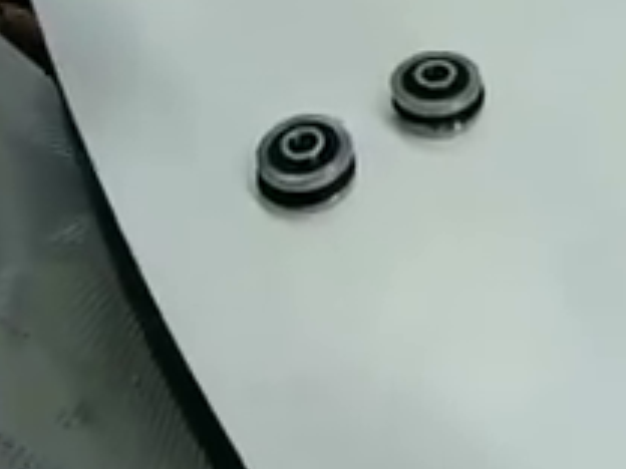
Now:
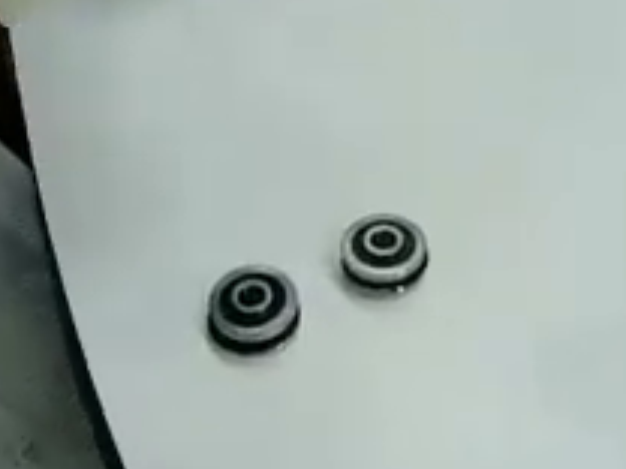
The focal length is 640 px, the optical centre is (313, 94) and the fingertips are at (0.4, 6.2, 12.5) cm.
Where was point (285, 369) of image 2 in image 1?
[341, 220]
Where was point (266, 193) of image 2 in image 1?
[302, 54]
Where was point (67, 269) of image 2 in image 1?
[100, 160]
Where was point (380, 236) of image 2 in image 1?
[432, 70]
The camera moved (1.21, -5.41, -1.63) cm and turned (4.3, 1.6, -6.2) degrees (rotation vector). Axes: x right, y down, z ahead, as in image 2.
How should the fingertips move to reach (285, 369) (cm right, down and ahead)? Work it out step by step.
Match in image 1: (341, 220)
Lens distortion: too large to triangulate
Estimated depth ≈ 27.5 cm
Right of the camera ≈ -1.3 cm
Down from the camera ≈ 12.7 cm
From the fingertips = (right, down, depth) − fingertips = (-1.3, 12.7, 27.5) − (0.4, 6.2, 12.5) = (-1.7, 6.5, 15.0) cm
Between the fingers? no
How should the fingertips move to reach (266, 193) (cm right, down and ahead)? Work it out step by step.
Match in image 1: (302, 54)
Lens distortion: small
With the camera's turn undone = (302, 54) rotated by (-4.3, -1.6, 6.2) degrees = (286, 100)
Shift in y = 100 − 193 = -93 px
Pixels from centre = 100 − 94 = 6 px
Depth = (focal length × move down − pixels from centre × move ahead) ÷ shift = (640 × (-5.41) − 6 × (-1.63)) ÷ (-93) = (-3462.4 − (-9.78)) ÷ (-93) = -3452.62 ÷ (-93) = 37.1 cm
Right of the camera = (x − centre x) × depth ÷ focal length = (266 − 313) × 37.1 ÷ 640 = -2.7 cm
Down from the camera = (y − centre y) × depth ÷ focal length = (193 − 94) × 37.1 ÷ 640 = 5.7 cm
From the fingertips = (right, down, depth) − fingertips = (-2.7, 5.7, 37.1) − (0.4, 6.2, 12.5) = (-3.1, -0.5, 24.6) cm
Between the fingers? no
